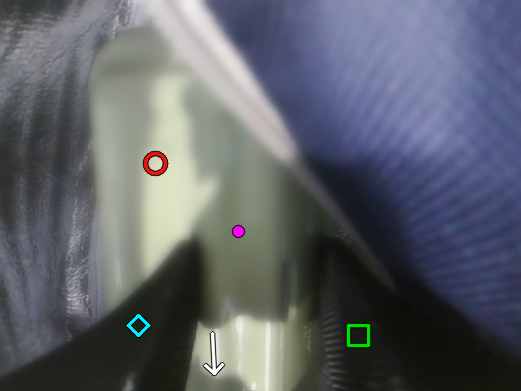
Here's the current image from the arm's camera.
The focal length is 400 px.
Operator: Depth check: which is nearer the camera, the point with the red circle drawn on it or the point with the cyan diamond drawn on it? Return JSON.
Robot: {"value": "point with the cyan diamond drawn on it"}
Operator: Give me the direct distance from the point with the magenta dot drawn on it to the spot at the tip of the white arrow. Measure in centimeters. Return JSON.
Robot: {"value_cm": 4.5}
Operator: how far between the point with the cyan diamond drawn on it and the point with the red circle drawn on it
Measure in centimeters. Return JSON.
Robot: {"value_cm": 6.0}
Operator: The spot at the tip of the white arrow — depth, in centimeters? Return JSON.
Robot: {"value_cm": 11.6}
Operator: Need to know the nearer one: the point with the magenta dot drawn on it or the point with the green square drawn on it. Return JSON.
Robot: {"value": "point with the green square drawn on it"}
